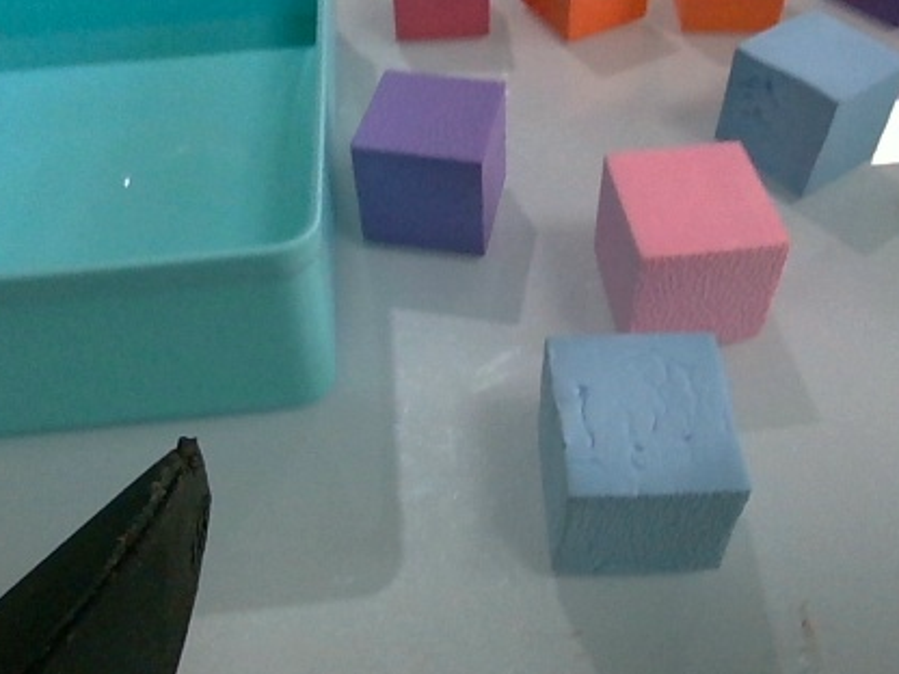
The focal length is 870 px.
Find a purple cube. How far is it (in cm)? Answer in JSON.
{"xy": [428, 137], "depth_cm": 37.4}
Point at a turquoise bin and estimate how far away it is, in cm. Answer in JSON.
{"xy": [50, 208], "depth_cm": 44.2}
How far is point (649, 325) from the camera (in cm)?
35.3
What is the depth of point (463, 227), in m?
0.396
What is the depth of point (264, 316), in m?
0.298
